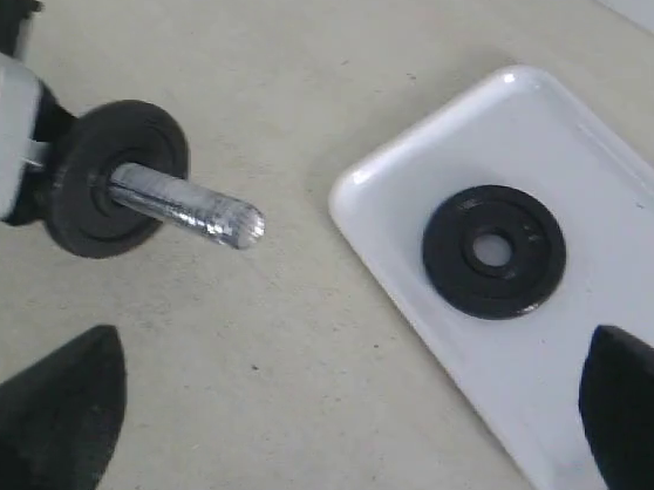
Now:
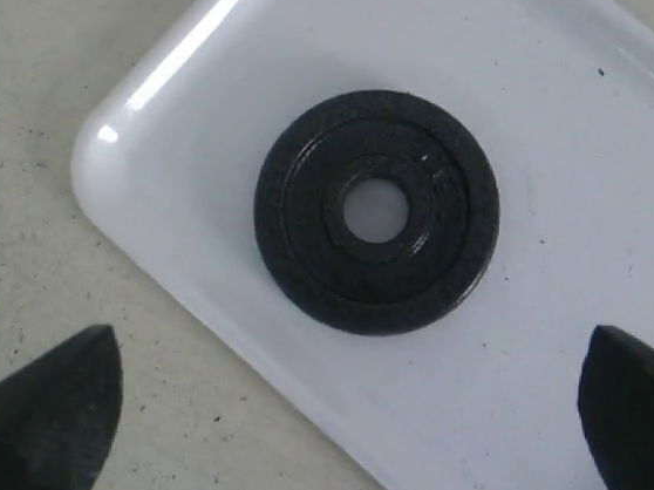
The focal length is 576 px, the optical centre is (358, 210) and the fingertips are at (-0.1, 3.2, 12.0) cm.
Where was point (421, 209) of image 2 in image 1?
[519, 254]
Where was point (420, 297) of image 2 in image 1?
[510, 300]
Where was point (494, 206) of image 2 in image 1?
[562, 262]
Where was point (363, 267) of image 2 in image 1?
[480, 276]
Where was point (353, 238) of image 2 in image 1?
[476, 260]
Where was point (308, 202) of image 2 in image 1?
[455, 235]
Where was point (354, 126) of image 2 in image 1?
[488, 202]
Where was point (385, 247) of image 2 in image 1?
[493, 269]
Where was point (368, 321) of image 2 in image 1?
[477, 306]
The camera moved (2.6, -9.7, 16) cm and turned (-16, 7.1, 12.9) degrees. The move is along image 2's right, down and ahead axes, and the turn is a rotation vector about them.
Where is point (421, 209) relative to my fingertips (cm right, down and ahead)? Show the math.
In image 1: (519, 254)
Lens distortion: small
With the camera's turn undone = (519, 254) rotated by (16, -7.1, -12.9) degrees = (435, 64)
Disparity in y = 64 − 209 = -145 px
Pixels from centre = 64 − 210 = -146 px
Depth = (focal length × move down − pixels from centre × move ahead) ÷ disparity = (576 × (-9.7) − (-146) × 16) ÷ (-145) = (-5587.2 − (-2336)) ÷ (-145) = -3251.2 ÷ (-145) = 22.4 cm
Right of the camera = (x − centre x) × depth ÷ focal length = (421 − 358) × 22.4 ÷ 576 = 2.4 cm
Down from the camera = (y − centre y) × depth ÷ focal length = (209 − 210) × 22.4 ÷ 576 = 0.0 cm
Offset = (right, down, depth) − fingertips = (2.4, 0.0, 22.4) − (-0.1, 3.2, 12.0) = (2.5, -3.2, 10.4) cm
If I closed now, would that point be between the fingertips? no
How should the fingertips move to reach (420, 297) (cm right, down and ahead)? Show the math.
In image 1: (510, 300)
Lens distortion: small
With the camera's turn undone = (510, 300) rotated by (16, -7.1, -12.9) degrees = (434, 111)
Disparity in y = 111 − 297 = -186 px
Pixels from centre = 111 − 210 = -99 px
Depth = (focal length × move down − pixels from centre × move ahead) ÷ disparity = (576 × (-9.7) − (-99) × 16) ÷ (-186) = (-5587.2 − (-1584)) ÷ (-186) = -4003.2 ÷ (-186) = 21.5 cm
Right of the camera = (x − centre x) × depth ÷ focal length = (420 − 358) × 21.5 ÷ 576 = 2.3 cm
Down from the camera = (y − centre y) × depth ÷ focal length = (297 − 210) × 21.5 ÷ 576 = 3.2 cm
Offset = (right, down, depth) − fingertips = (2.3, 3.2, 21.5) − (-0.1, 3.2, 12.0) = (2.4, 0.0, 9.5) cm
If I closed now, would that point be between the fingertips? no
